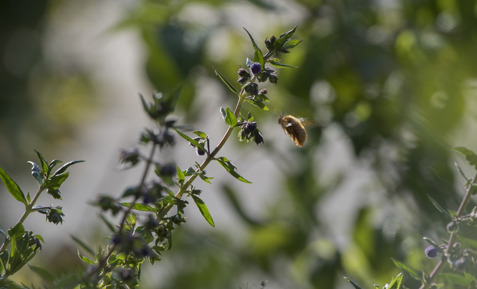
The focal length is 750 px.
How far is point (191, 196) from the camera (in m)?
0.270
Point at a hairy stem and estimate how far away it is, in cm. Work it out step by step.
Location: (206, 160)
Opposite edges: (161, 218), (244, 97)
Apparent span = √((244 - 161)² + (218 - 97)²) = 147 px
Physical span ≈ 5.2 cm
Depth = focal length · physical span / apparent span = 750 · 5.2 / 147 = 26.5 cm
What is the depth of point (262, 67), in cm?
26.6
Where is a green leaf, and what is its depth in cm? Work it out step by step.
Location: (257, 53)
Opposite edges: (244, 28), (264, 69)
Apparent span = √((264 - 244)² + (69 - 28)²) = 46 px
Physical span ≈ 1.6 cm
Depth = focal length · physical span / apparent span = 750 · 1.6 / 46 = 26.1 cm
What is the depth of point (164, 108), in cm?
23.9
